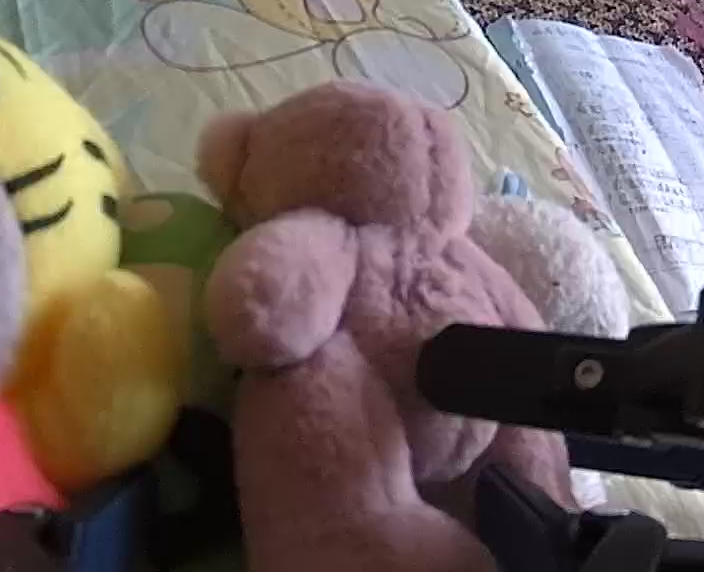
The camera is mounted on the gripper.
checking depth order, the spot at <137, 79> or the spot at <524, 37> nearer the camera? Answer: The spot at <137, 79>
Which one is deeper in the image, the spot at <522, 105> or the spot at <606, 404>? Answer: The spot at <522, 105>
Does the spot at <357, 177> appear closer to the camera than the spot at <226, 65> in this picture? Answer: Yes
Depth reading at the spot at <540, 127> in cm? Roughly is fine. Don't use digits. Answer: Thirty-five centimetres
how far is it the spot at <540, 127> to the spot at <137, 79>
Use cm. Roughly is fine. Don't use digits. Answer: Nineteen centimetres
Say how far the spot at <226, 65> is from the spot at <522, 105>. Use cm. Roughly is fine. Don't use digits. Answer: Fourteen centimetres
